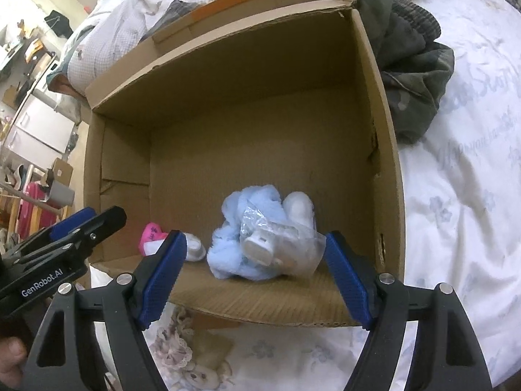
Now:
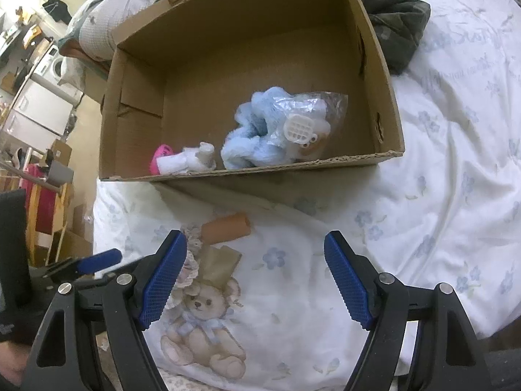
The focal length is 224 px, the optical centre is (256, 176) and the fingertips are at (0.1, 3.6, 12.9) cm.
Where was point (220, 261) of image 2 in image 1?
[213, 348]
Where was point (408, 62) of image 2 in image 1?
[425, 131]
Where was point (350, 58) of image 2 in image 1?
[359, 137]
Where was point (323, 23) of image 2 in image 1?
[327, 85]
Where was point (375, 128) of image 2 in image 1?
[378, 241]
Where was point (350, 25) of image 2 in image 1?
[362, 97]
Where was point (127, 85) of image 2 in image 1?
[107, 157]
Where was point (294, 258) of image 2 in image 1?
[282, 353]
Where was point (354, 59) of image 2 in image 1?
[363, 140]
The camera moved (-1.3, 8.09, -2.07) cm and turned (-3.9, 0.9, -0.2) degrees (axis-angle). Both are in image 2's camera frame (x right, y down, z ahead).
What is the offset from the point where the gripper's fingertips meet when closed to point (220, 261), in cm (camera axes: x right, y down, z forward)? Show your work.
In image 1: (213, 348)
Lens distortion: too large to triangulate
Estimated depth ≈ 21.3 cm
Right of the camera ≈ -3.7 cm
Down from the camera ≈ 8.6 cm
Offset = (right, down, depth) - fingertips = (-3.7, 8.6, 21.3) - (0.1, 3.6, 12.9) = (-3.8, 5.0, 8.4) cm
If I closed now, would that point be between the fingertips? no
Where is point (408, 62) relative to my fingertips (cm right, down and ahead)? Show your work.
In image 1: (425, 131)
Lens distortion: too large to triangulate
Estimated depth ≈ 20.0 cm
Right of the camera ≈ 18.4 cm
Down from the camera ≈ -13.9 cm
Offset = (right, down, depth) - fingertips = (18.4, -13.9, 20.0) - (0.1, 3.6, 12.9) = (18.3, -17.5, 7.1) cm
If I closed now, would that point be between the fingertips? no
